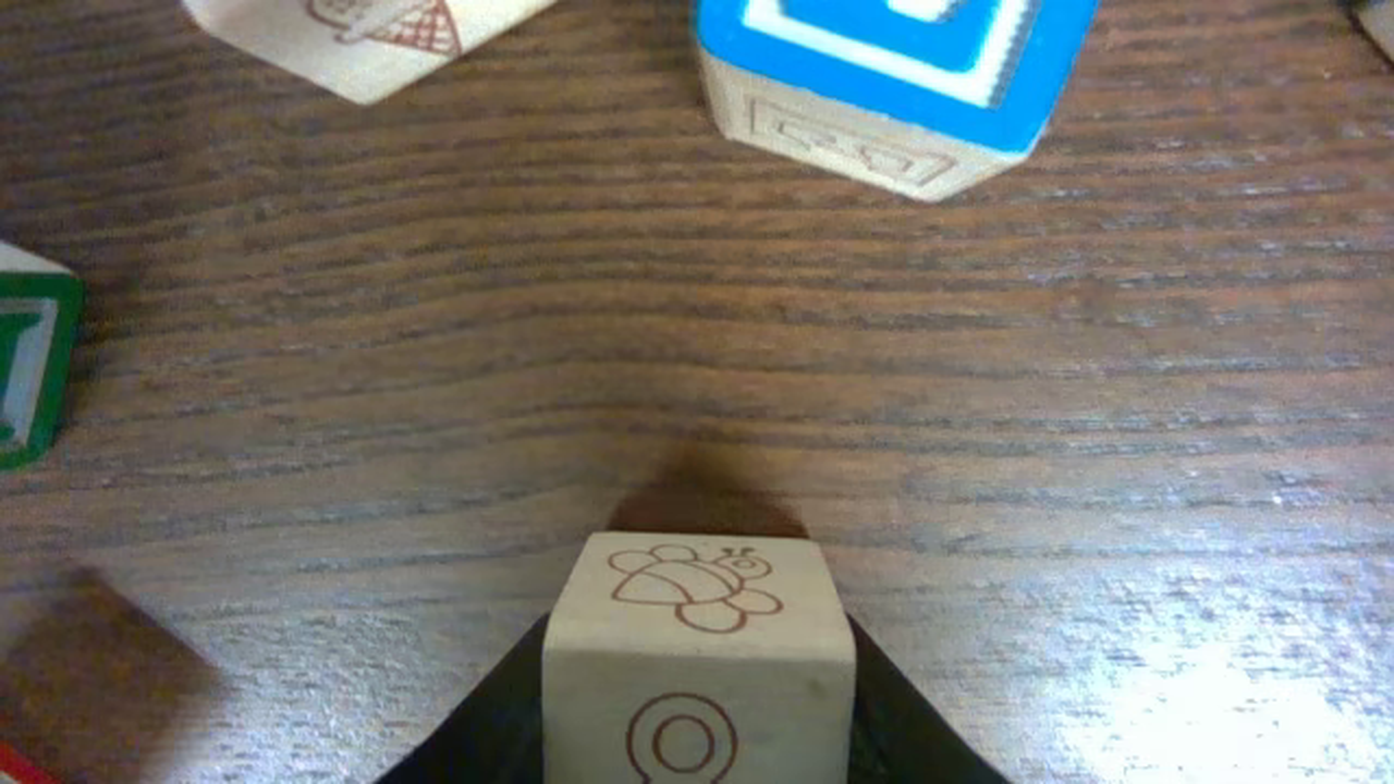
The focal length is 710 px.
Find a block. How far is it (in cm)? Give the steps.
Location: (700, 652)
Edge pixels: (543, 658), (854, 658)
Span in pixels = 854 - 543 = 311 px
Actual span ≈ 3.0 cm
Distance from the camera = focal length × actual span / span in pixels = 710 × 3.0 / 311 = 6.8 cm
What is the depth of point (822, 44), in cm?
6.1
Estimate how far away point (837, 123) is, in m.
0.069
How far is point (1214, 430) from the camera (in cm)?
9.1
